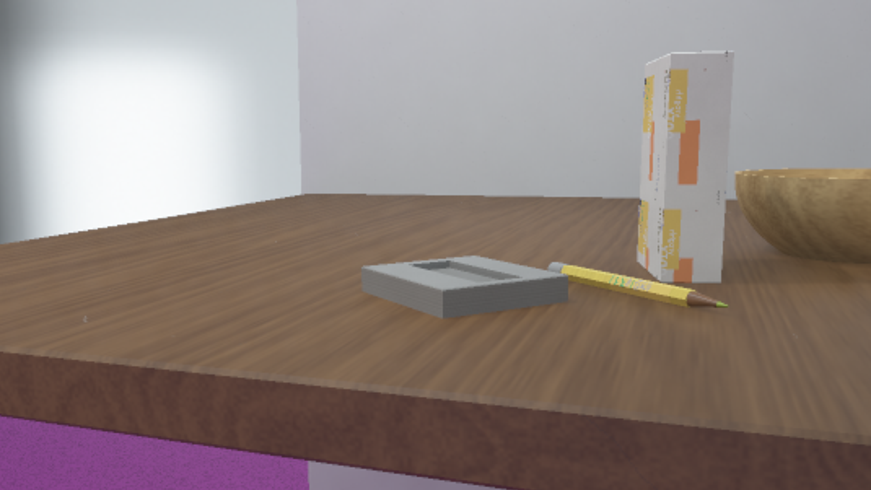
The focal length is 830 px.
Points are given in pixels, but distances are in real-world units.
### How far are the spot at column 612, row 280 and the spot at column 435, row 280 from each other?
10 cm

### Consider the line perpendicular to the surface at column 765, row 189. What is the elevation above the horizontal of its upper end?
6 degrees

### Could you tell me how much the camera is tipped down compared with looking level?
8 degrees

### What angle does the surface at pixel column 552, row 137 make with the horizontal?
90 degrees

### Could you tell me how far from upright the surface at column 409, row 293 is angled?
0 degrees

